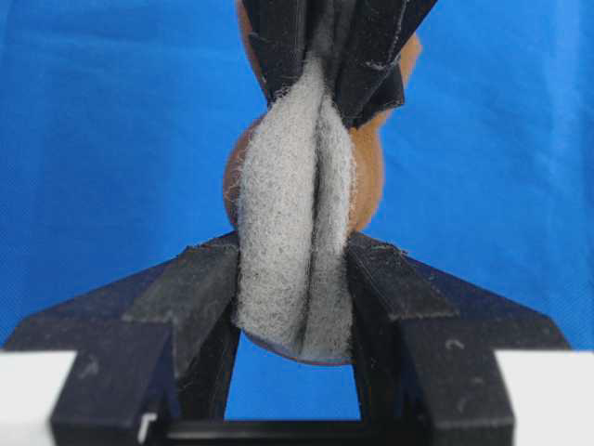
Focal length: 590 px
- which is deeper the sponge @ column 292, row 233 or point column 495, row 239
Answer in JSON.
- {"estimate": "point column 495, row 239"}
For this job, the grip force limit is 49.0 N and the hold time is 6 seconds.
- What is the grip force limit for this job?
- 49.0 N
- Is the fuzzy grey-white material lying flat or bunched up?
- It is bunched up, with a crease running along its length.
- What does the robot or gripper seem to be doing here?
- It seems to be handling a soft, fuzzy grey-white item above a blue surface.
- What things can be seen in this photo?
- A fuzzy grey-white piece of material, a rounded orange-brown object, black gripper parts and a blue surface.
